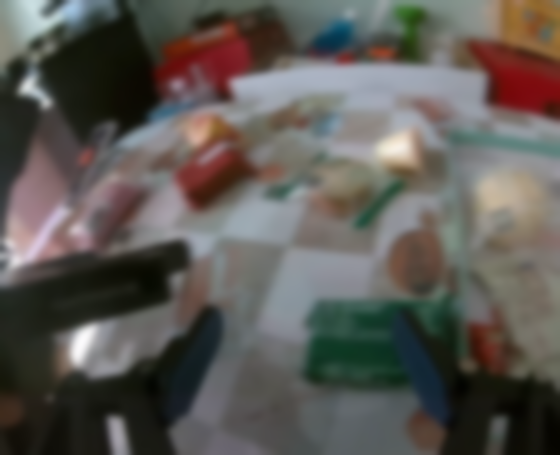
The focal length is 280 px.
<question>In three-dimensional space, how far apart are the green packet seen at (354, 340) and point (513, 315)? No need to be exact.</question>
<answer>about 9cm</answer>
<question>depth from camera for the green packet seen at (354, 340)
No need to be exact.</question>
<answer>about 12cm</answer>
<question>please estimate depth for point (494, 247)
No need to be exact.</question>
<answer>about 12cm</answer>
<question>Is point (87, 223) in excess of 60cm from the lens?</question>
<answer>no</answer>
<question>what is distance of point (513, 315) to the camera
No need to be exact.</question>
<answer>about 10cm</answer>
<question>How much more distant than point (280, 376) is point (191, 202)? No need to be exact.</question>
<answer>about 11cm</answer>
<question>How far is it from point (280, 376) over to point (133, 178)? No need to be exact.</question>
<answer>about 33cm</answer>
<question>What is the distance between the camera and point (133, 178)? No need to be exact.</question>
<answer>about 34cm</answer>
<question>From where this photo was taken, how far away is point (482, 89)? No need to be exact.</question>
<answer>about 27cm</answer>
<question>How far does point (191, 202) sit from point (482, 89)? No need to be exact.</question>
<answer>about 39cm</answer>
